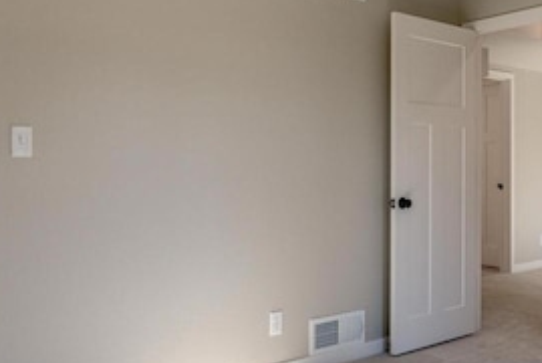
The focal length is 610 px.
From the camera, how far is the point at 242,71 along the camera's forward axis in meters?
3.23

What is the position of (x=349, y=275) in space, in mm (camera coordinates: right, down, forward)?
(487, 566, 3667)

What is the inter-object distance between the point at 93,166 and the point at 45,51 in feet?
1.72

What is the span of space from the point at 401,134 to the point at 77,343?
2.14 m

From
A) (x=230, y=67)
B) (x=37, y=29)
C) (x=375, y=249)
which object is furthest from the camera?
(x=375, y=249)

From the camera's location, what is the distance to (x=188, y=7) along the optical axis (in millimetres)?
3051

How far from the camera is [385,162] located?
3.83 metres

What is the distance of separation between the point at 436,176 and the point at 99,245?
214 cm

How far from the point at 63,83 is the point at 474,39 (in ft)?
8.87

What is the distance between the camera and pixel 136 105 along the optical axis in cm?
291

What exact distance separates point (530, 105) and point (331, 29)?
4286 mm

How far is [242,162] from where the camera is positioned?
10.6 ft

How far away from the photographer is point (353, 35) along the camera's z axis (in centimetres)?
366

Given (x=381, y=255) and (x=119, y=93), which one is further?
(x=381, y=255)

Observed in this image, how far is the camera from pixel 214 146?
10.3 feet

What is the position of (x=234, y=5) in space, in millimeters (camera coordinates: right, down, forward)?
(-176, -915, 3187)

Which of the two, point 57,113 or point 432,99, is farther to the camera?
point 432,99

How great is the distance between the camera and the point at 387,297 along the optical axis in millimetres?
3839

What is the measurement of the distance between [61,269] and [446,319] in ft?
7.99

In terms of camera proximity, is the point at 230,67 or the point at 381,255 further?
the point at 381,255

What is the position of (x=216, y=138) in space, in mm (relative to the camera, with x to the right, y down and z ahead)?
(-264, -222, 3146)

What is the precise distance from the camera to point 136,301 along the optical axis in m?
2.93

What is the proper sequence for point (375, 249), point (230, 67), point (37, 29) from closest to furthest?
point (37, 29) → point (230, 67) → point (375, 249)
